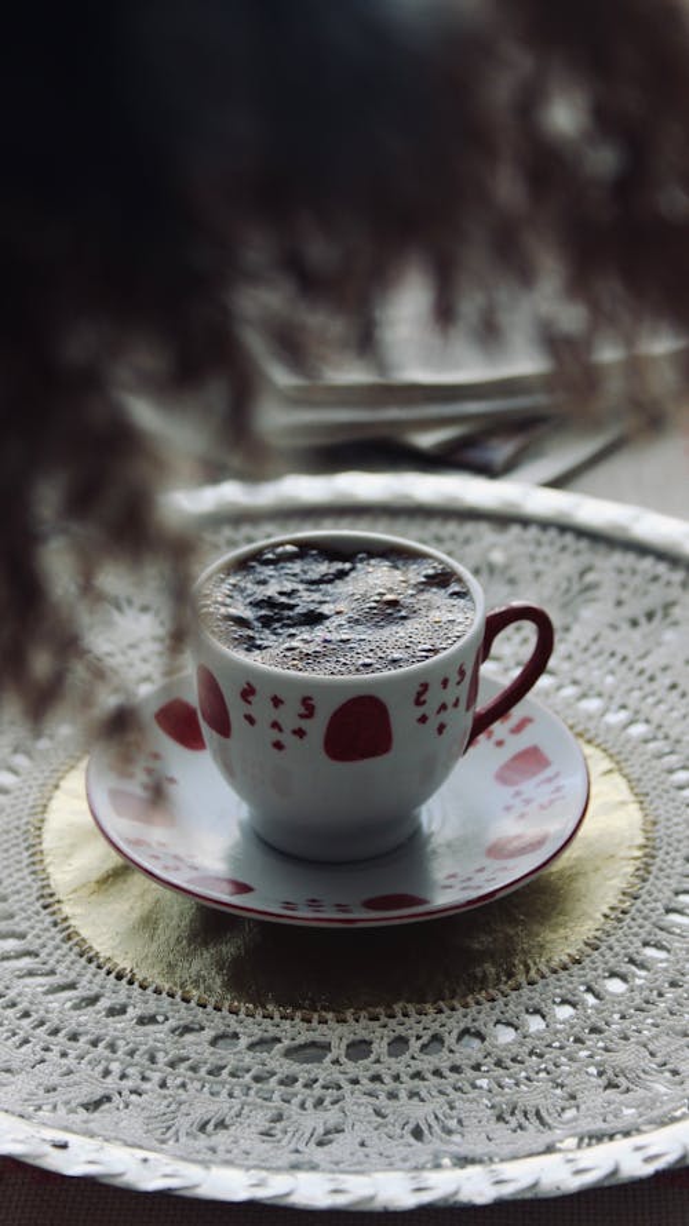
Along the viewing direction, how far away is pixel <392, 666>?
The camera is 0.523 m from pixel <392, 666>.

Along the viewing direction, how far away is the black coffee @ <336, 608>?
The camera is 0.544 m from the black coffee @ <336, 608>.

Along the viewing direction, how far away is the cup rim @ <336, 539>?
The camera is 0.573 m from the cup rim @ <336, 539>.

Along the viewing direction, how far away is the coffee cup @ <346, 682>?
The camera is 0.511 m from the coffee cup @ <346, 682>.

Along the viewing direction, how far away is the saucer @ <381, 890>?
The camera is 0.527 m from the saucer @ <381, 890>.

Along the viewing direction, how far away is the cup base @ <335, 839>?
The camera is 0.535 m from the cup base @ <335, 839>.

